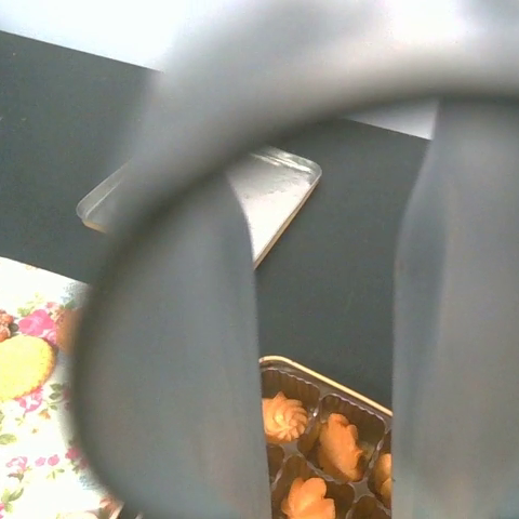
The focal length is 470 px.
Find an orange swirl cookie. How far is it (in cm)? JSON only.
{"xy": [283, 410], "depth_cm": 28.2}
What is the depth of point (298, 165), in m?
0.517
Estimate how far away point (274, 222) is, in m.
0.453
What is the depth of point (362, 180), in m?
0.518
